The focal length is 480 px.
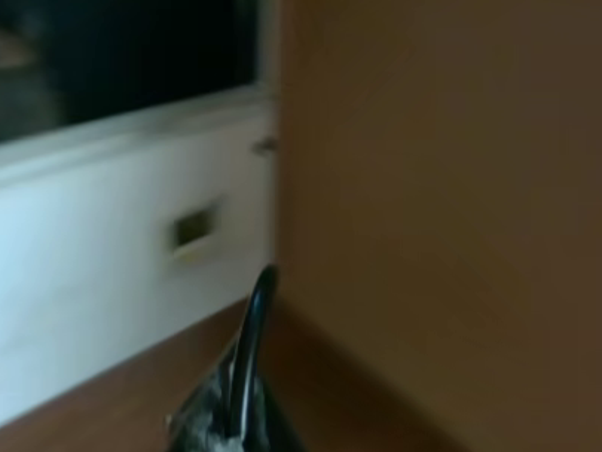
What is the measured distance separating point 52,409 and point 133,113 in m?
0.454

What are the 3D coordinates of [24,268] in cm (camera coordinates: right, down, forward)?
(-35.3, 5.5, 57.8)

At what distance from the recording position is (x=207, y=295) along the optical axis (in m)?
0.849

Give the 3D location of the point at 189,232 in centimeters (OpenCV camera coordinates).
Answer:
(-17.8, 1.1, 75.2)

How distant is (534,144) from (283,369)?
504 mm

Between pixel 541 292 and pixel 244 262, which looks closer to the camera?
pixel 541 292

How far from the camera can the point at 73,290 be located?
64.4 centimetres

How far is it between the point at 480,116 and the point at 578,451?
39.4 centimetres

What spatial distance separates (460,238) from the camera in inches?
23.13

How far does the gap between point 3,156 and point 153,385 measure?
0.414 m

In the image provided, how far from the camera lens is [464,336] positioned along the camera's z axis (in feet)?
2.092

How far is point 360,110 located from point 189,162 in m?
0.253

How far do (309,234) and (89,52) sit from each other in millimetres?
426

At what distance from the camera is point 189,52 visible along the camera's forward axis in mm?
663

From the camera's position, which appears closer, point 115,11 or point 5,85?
point 5,85

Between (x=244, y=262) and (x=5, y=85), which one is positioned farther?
(x=244, y=262)

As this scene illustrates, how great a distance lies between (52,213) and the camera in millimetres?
572

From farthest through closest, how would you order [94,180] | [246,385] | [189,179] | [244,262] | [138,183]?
1. [244,262]
2. [189,179]
3. [138,183]
4. [94,180]
5. [246,385]

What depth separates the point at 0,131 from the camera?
52.7cm

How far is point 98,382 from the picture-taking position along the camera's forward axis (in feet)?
2.397

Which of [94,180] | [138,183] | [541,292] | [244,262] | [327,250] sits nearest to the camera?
[541,292]

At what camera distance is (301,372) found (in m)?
0.791

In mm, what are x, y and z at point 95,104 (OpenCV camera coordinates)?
(-267, -158, 597)
